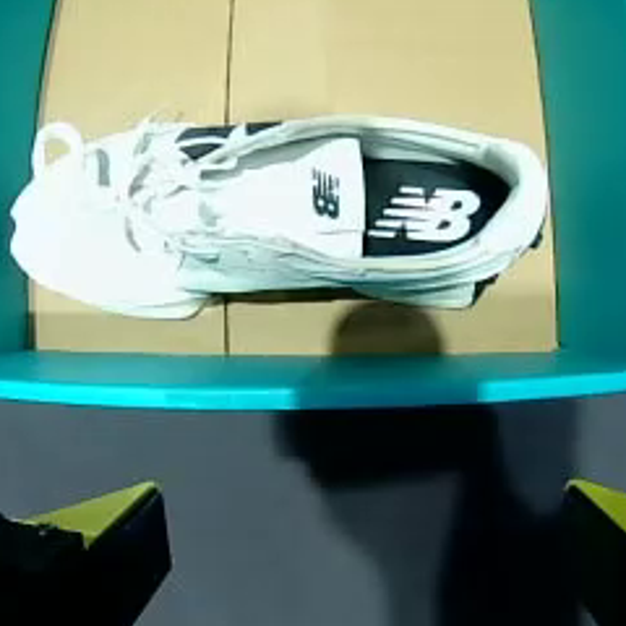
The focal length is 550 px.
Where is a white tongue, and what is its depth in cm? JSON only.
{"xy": [296, 191], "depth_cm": 24.0}
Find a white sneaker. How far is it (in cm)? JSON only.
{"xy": [157, 217], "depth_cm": 23.8}
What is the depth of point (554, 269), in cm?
34.6
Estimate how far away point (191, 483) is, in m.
0.335
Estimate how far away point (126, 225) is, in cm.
24.8
